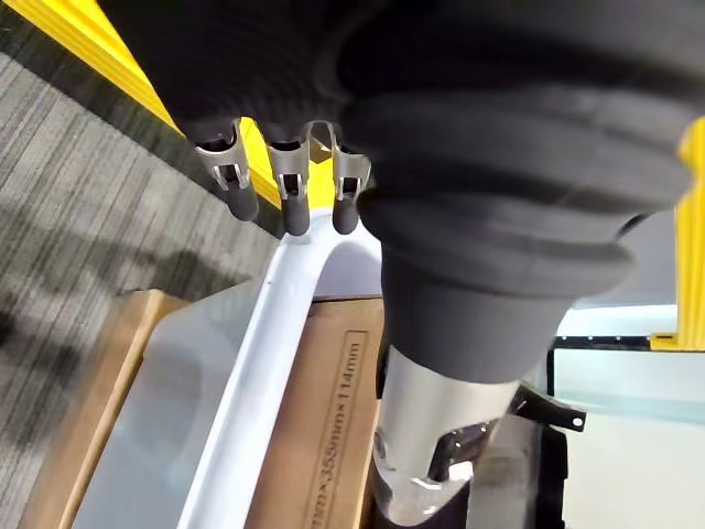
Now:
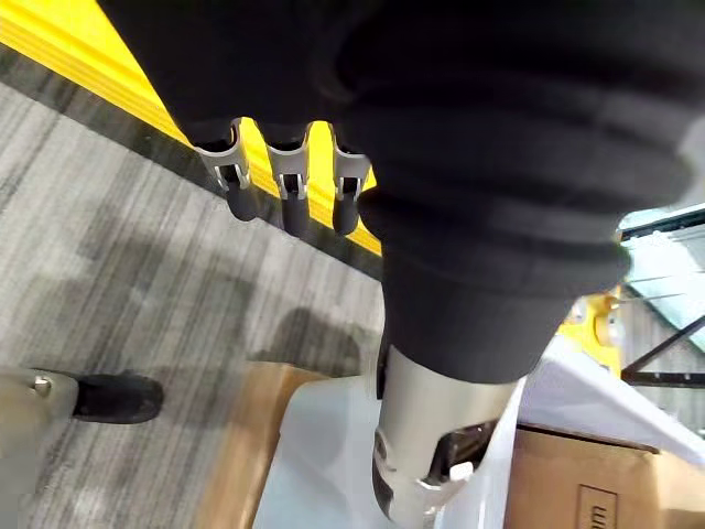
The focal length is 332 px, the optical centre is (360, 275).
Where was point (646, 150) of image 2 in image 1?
on the gripper
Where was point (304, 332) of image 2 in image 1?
[189, 276]
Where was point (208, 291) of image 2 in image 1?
[71, 217]
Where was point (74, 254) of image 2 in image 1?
out of view
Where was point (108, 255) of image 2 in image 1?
out of view
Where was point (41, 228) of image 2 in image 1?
out of view
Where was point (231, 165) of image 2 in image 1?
on the gripper
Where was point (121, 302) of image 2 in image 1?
out of view
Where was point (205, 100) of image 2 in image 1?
on the gripper
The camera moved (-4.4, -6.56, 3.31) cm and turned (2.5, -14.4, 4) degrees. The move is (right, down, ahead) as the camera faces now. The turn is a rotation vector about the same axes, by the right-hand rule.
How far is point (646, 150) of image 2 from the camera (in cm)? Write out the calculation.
Match in image 1: it moves with the camera, so can't triangulate
Depth ≈ 4.9 cm
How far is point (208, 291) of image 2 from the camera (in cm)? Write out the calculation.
Match in image 1: (71, 217)
Lens distortion: small
Without the rotation = (71, 217) rotated by (-2.5, 14.4, -4) degrees = (192, 254)
Shift in y = 254 - 291 = -37 px
Pixels from centre = 254 - 275 = -21 px
Depth = (focal length · move down - pixels from centre · move ahead) / shift = (332 · (-6.56) - (-21) · 3.31) / (-37) = (-2177.92 - (-69.51)) / (-37) = -2108.41 / (-37) = 57.0 cm
